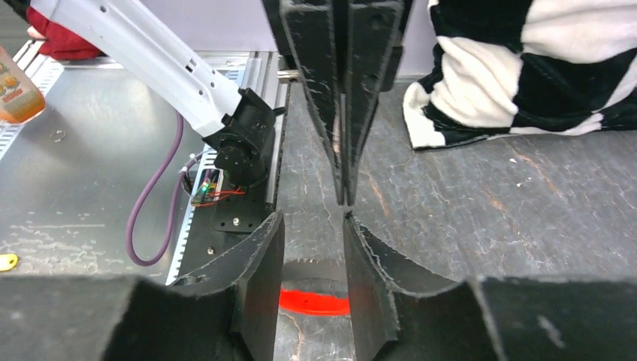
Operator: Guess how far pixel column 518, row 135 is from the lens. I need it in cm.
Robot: about 55.6 cm
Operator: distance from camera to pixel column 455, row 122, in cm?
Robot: about 53.3 cm
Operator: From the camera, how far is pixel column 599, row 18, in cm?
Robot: about 37.6 cm
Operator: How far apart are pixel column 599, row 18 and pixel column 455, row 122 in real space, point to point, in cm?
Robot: about 20.8 cm
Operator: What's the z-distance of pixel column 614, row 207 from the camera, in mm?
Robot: about 481 mm
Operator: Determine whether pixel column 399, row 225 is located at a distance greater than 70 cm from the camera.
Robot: no
